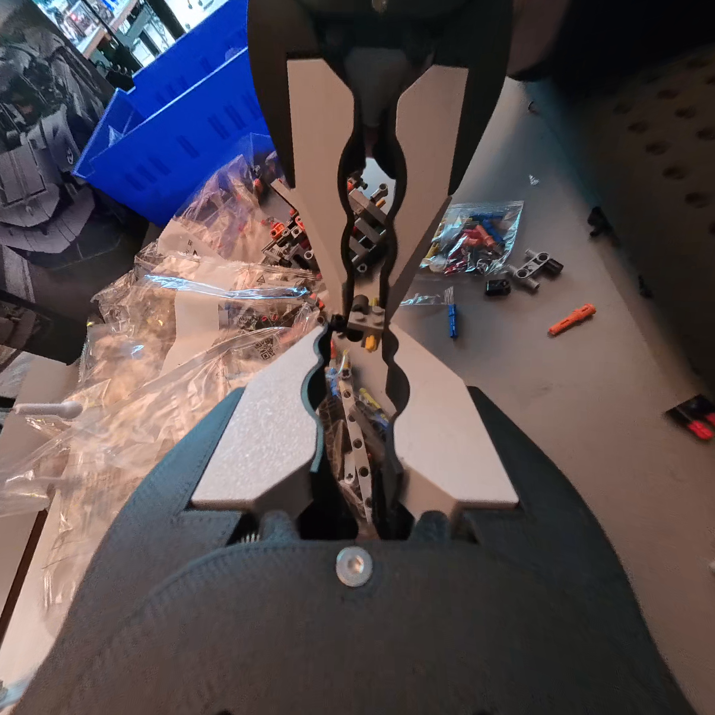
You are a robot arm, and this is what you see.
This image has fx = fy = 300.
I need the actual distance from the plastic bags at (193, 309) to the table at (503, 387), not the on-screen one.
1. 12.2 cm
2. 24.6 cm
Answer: 2
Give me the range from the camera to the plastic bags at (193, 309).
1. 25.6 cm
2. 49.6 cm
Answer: 1
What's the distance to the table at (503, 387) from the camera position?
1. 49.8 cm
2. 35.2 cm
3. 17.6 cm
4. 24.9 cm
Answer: 3
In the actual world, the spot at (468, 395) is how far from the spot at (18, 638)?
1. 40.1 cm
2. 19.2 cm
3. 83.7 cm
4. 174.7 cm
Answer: 1
